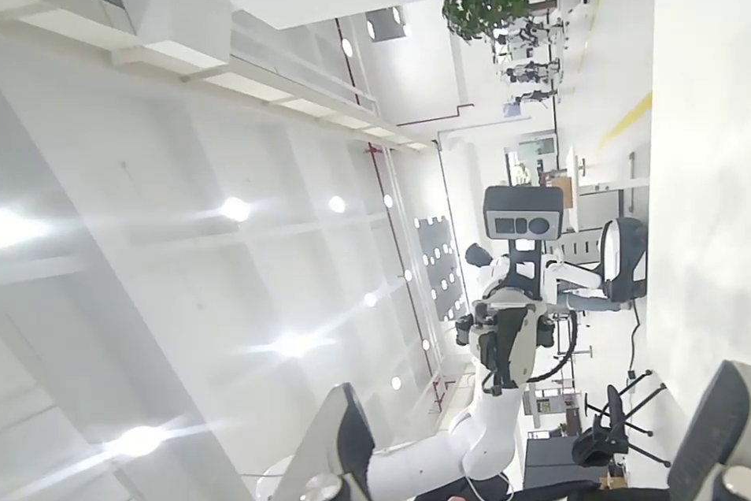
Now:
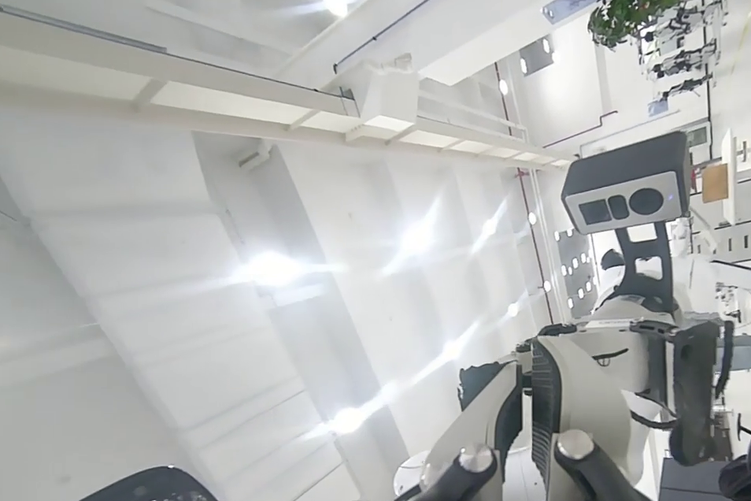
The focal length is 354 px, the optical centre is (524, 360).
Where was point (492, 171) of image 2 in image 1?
[337, 141]
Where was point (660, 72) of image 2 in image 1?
[512, 77]
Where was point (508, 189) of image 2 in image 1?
[357, 164]
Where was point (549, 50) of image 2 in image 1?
[400, 21]
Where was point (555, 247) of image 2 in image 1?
[415, 235]
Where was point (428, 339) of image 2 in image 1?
[261, 331]
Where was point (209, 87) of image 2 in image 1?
out of view
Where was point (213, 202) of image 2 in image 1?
out of view
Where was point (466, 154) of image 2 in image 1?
[302, 114]
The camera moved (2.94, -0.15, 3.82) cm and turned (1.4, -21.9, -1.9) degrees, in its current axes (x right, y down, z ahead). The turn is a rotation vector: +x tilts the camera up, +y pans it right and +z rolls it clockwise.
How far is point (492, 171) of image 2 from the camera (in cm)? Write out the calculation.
Match in image 1: (337, 141)
Lens distortion: small
Without the rotation = (337, 141) rotated by (-1.4, 21.9, 1.9) degrees = (495, 172)
Shift in x = 495 - 492 = 3 px, too small to triangulate
Depth ~ 644.3 cm
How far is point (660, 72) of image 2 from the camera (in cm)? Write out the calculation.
Match in image 1: (512, 77)
Lens distortion: small
Without the rotation = (512, 77) rotated by (-1.4, 21.9, 1.9) degrees = (661, 74)
Shift in y = 74 - 72 = 2 px, too small to triangulate
Depth ~ 537.0 cm
